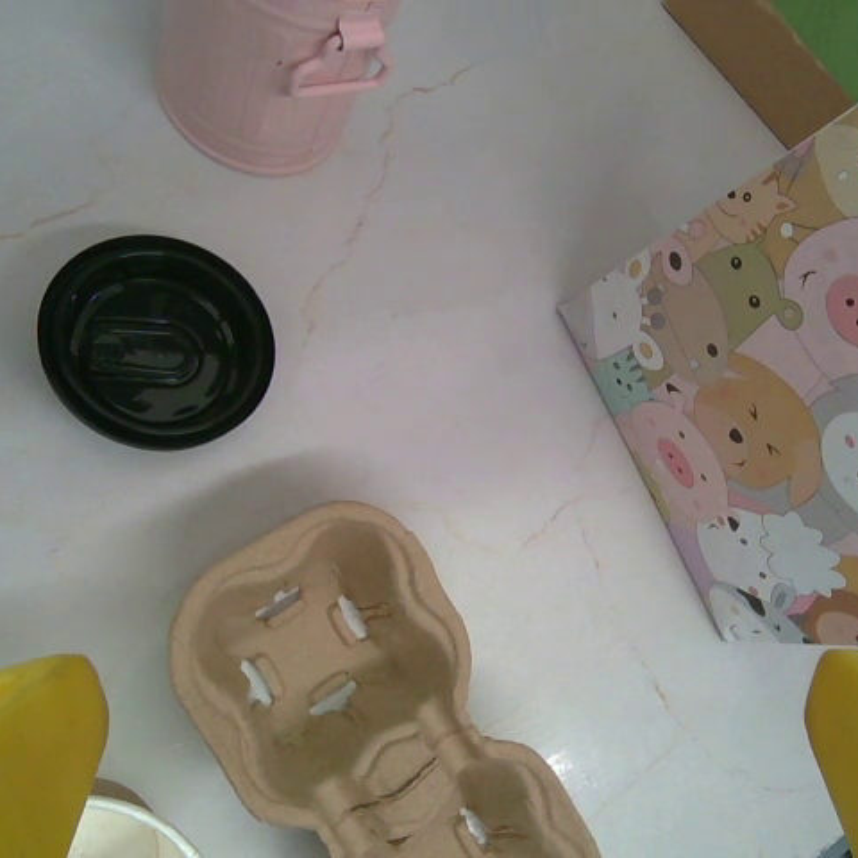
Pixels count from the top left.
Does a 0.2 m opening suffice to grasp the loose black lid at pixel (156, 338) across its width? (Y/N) Y.
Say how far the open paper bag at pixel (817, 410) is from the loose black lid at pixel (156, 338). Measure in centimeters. 27.1 cm.
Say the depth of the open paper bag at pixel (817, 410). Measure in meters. 0.278 m.
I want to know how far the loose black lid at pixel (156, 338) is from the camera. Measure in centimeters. 29.4 cm.
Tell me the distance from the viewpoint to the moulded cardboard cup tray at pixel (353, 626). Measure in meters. 0.304 m.
